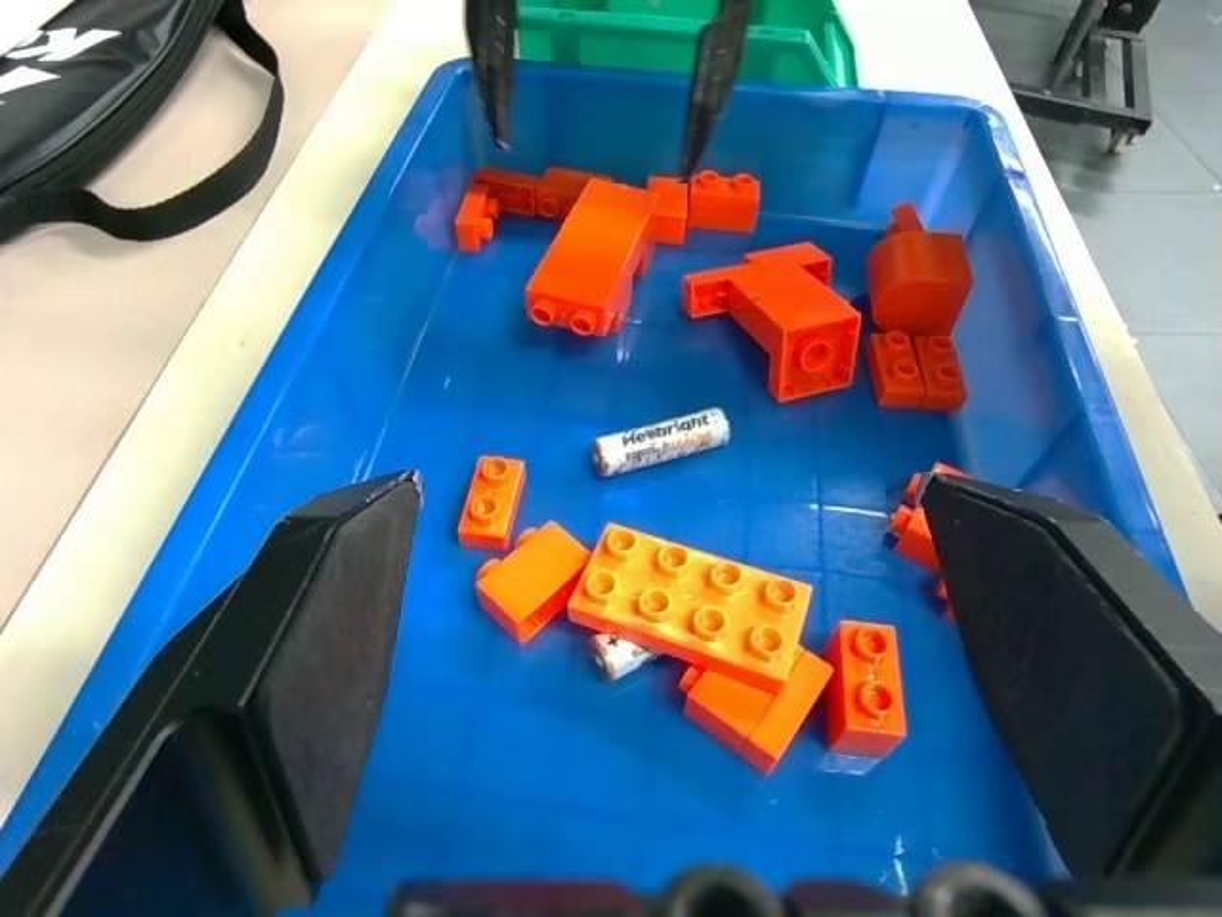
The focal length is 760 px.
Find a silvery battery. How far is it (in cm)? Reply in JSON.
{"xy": [631, 449], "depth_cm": 23.5}
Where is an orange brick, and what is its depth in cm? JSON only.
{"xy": [715, 612], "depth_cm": 19.1}
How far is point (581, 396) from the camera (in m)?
0.264
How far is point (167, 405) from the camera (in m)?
0.262
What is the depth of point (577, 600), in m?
0.196
